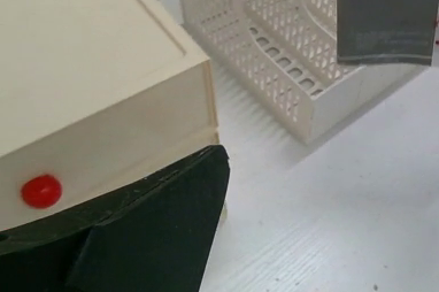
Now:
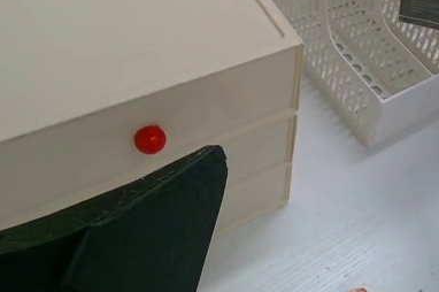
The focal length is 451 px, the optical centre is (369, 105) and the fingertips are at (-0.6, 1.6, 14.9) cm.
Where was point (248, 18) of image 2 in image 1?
[142, 37]
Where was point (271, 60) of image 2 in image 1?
[174, 82]
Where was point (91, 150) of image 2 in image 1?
out of view
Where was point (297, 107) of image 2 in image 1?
[216, 123]
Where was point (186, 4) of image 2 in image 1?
[65, 27]
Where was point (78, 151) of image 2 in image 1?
out of view
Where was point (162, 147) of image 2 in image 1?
[58, 198]
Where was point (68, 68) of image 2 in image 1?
out of view
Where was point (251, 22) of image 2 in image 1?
[145, 41]
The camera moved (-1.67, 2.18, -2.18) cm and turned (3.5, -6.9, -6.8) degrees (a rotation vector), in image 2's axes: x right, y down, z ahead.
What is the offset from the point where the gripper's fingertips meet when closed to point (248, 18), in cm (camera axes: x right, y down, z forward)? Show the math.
In image 1: (142, 37)
Lens distortion: small
Corrected for the turn = (142, 37) rotated by (-3.5, 6.9, 6.8) degrees = (215, 46)
Shift in x = 215 - 248 = -33 px
Pixels from centre = 215 - 369 = -154 px
Depth = (focal length · move right - pixels from centre · move ahead) / shift = (451 · (-1.67) - (-154) · (-2.18)) / (-33) = (-753.17 - 335.72) / (-33) = -1088.89 / (-33) = 33.0 cm
Right of the camera = (x - centre x) · depth / focal length = (248 - 369) · 33.0 / 451 = -8.9 cm
Down from the camera = (y - centre y) · depth / focal length = (18 - 105) · 33.0 / 451 = -6.4 cm
Offset = (right, down, depth) - fingertips = (-8.9, -6.4, 33.0) - (-0.6, 1.6, 14.9) = (-8.3, -8.0, 18.1) cm
Would closing now pinch that exact spot? no
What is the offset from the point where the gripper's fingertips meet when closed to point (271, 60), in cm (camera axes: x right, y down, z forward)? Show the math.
In image 1: (174, 82)
Lens distortion: small
Corrected for the turn = (174, 82) rotated by (-3.5, 6.9, 6.8) degrees = (238, 91)
Shift in x = 238 - 271 = -33 px
Pixels from centre = 238 - 369 = -131 px
Depth = (focal length · move right - pixels from centre · move ahead) / shift = (451 · (-1.67) - (-131) · (-2.18)) / (-33) = (-753.17 - 285.58) / (-33) = -1038.75 / (-33) = 31.5 cm
Right of the camera = (x - centre x) · depth / focal length = (271 - 369) · 31.5 / 451 = -6.8 cm
Down from the camera = (y - centre y) · depth / focal length = (60 - 105) · 31.5 / 451 = -3.1 cm
Offset = (right, down, depth) - fingertips = (-6.8, -3.1, 31.5) - (-0.6, 1.6, 14.9) = (-6.2, -4.7, 16.6) cm
Would closing now pinch that exact spot? no
